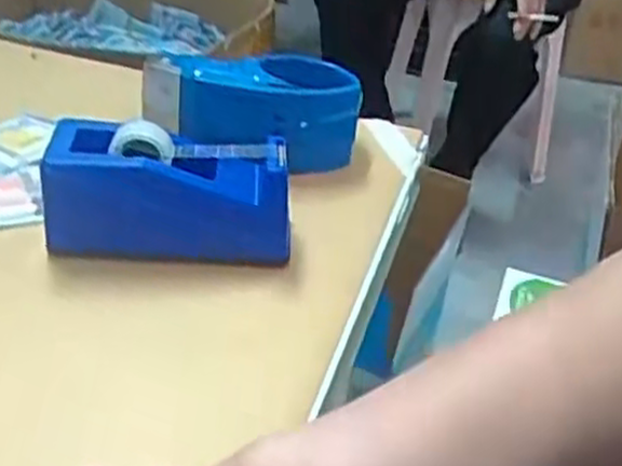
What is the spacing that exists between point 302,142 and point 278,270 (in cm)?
13.6

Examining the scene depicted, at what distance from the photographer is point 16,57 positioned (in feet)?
2.486

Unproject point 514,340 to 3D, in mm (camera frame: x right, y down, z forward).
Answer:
(87, 46, 363)

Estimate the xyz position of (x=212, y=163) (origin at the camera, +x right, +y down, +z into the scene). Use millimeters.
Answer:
(-60, -42, 511)

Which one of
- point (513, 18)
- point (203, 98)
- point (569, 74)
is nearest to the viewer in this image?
point (203, 98)

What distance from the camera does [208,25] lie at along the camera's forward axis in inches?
59.21

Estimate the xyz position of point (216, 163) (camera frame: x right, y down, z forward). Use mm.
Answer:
(-57, -42, 511)

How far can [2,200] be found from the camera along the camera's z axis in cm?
54.6

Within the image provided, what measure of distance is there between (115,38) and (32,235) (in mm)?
1060

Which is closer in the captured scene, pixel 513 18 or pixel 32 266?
pixel 32 266

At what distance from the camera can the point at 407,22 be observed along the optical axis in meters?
1.855

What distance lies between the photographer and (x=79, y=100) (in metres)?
0.769

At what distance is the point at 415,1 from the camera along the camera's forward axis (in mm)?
1739

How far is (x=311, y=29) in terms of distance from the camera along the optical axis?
273.3 cm

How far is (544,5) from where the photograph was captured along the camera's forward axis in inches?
56.18

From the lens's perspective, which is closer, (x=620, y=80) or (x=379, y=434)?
(x=379, y=434)

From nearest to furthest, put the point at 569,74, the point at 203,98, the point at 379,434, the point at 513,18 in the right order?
the point at 379,434 → the point at 203,98 → the point at 513,18 → the point at 569,74

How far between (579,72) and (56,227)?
194.3 cm

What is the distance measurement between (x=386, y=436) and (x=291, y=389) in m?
0.169

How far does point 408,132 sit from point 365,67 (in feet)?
5.047

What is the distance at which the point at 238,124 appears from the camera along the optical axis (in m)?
0.617

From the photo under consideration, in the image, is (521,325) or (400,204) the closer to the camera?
(521,325)
